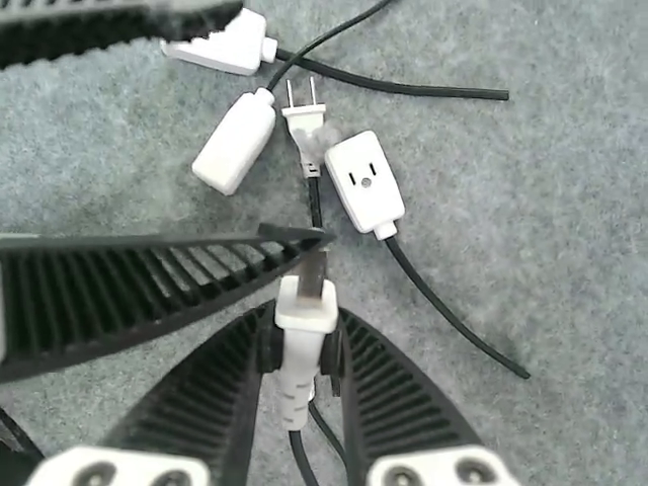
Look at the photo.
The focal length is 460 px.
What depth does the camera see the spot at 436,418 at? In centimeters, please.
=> 8.5 cm.
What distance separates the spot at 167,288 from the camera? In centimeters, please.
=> 8.6 cm.
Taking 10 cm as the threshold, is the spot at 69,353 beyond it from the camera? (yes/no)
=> No.
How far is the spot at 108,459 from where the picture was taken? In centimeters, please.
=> 6.6 cm.
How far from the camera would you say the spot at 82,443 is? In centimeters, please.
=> 25.1 cm.
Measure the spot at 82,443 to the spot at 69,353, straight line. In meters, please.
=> 0.219 m.
